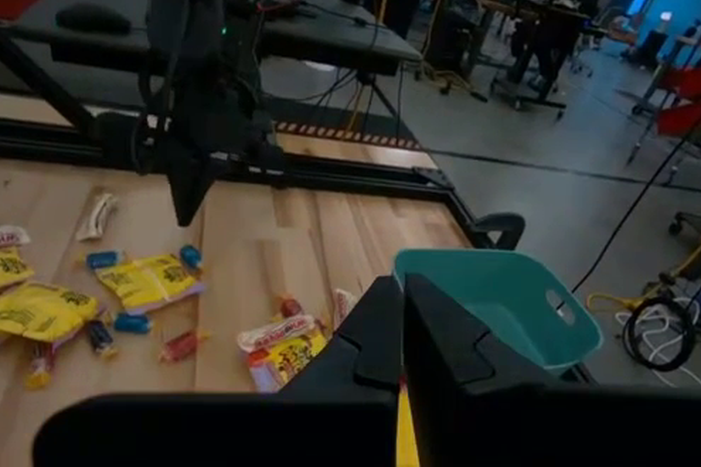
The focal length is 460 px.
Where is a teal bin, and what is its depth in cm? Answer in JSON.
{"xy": [502, 283], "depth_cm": 56.1}
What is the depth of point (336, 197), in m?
0.702
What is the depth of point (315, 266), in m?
0.557
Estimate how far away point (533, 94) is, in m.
4.705
